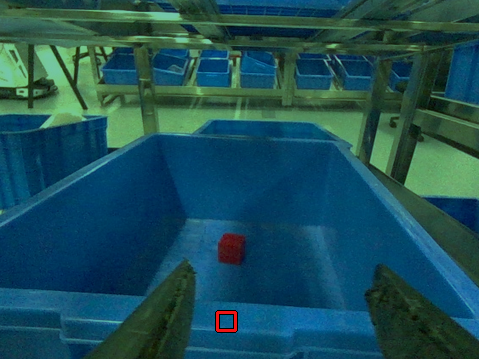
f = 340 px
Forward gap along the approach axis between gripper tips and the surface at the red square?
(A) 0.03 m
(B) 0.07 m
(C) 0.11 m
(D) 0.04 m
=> D
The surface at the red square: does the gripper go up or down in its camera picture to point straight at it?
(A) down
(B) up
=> A
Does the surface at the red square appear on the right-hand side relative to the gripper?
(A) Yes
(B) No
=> B
